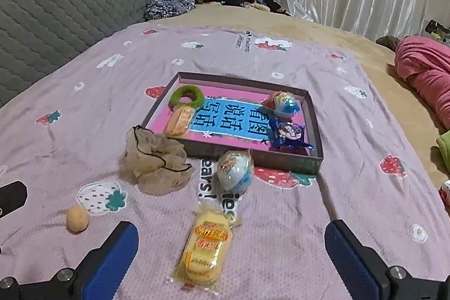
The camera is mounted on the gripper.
Between the yellow snack pack at pixel (205, 249) and the dark shallow box at pixel (290, 165), the one that comes first in depth is the yellow snack pack.
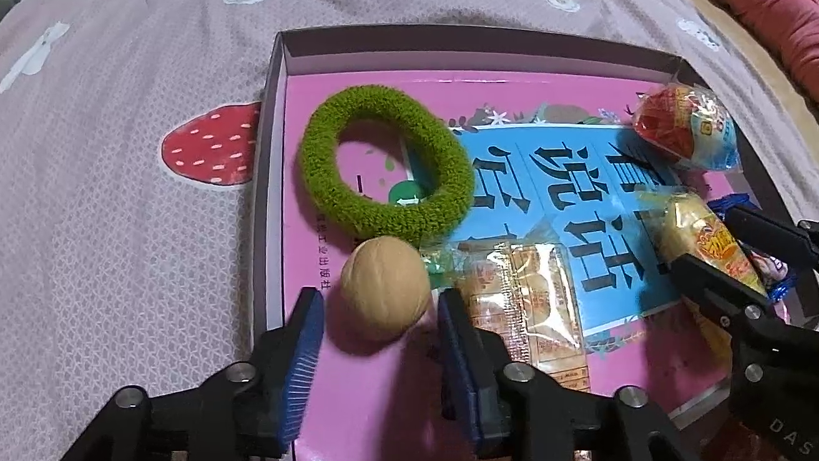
Between the mauve strawberry-print bedspread at pixel (141, 52) and the round tan walnut at pixel (386, 287), the one that comes first in depth is the round tan walnut.
